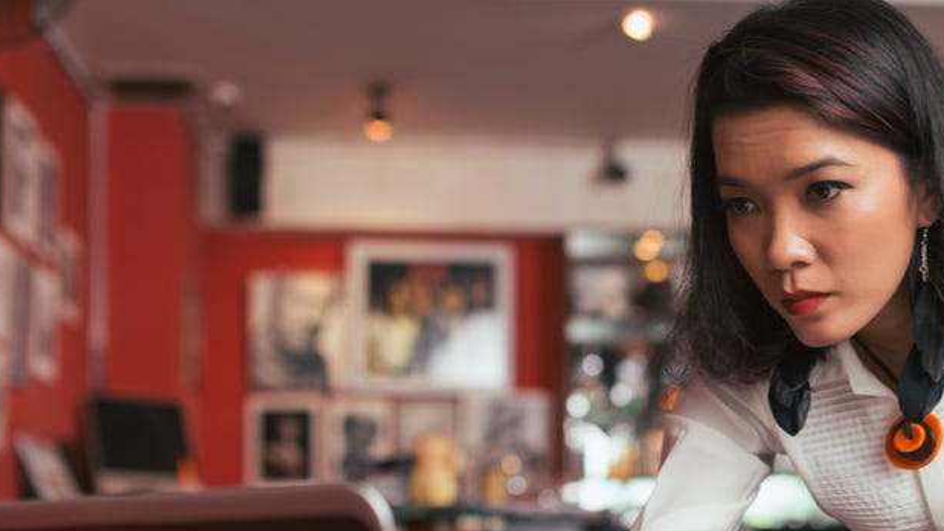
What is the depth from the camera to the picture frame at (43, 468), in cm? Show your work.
Edge pixels: (26, 434), (60, 500)
True size across the line of sight ≈ 25.0 cm
Size in pixels = √((60 - 26)² + (500 - 434)²) = 74 px
Focal length ≈ 1690 px
Distance = focal length × true size / size in pixels = 1690 × 25.0 / 74 = 570.9 cm
